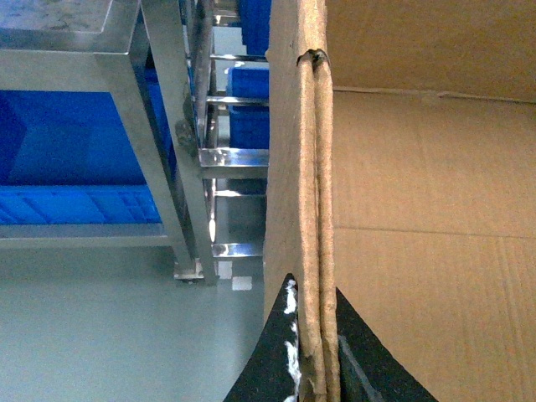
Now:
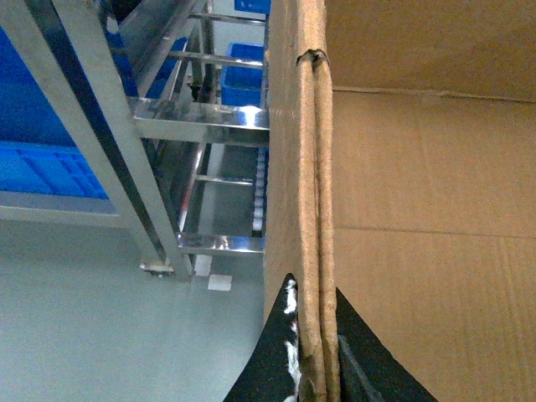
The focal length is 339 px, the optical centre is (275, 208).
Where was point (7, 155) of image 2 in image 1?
[76, 196]
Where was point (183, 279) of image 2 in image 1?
[211, 283]
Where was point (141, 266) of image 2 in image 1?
[175, 276]
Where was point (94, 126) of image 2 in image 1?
[167, 173]
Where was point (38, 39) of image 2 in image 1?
[146, 123]
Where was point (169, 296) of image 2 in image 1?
[200, 299]
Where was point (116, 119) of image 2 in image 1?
[189, 168]
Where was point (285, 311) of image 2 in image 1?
on the gripper
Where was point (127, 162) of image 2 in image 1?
[188, 196]
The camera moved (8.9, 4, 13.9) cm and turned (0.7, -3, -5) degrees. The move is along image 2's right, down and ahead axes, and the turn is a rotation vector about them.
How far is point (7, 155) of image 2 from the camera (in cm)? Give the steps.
In image 1: (76, 196)
Lens distortion: small
Without the rotation = (76, 196) rotated by (-0.7, 3, 5) degrees = (101, 184)
Parallax in x = 101 - 7 = 94 px
Pixels from centre = 101 - 275 = -174 px
Depth = (focal length * move right - pixels from centre * move ahead) / parallax = (339 * 8.9 - (-174) * 13.9) / 94 = (3017.1 - (-2418.6)) / 94 = 5435.7 / 94 = 57.8 cm
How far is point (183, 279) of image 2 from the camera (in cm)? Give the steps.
In image 1: (211, 283)
Lens distortion: small
Without the rotation = (211, 283) rotated by (-0.7, 3, 5) degrees = (223, 282)
Parallax in x = 223 - 183 = 40 px
Pixels from centre = 223 - 275 = -52 px
Depth = (focal length * move right - pixels from centre * move ahead) / parallax = (339 * 8.9 - (-52) * 13.9) / 40 = (3017.1 - (-722.8)) / 40 = 3739.9 / 40 = 93.5 cm
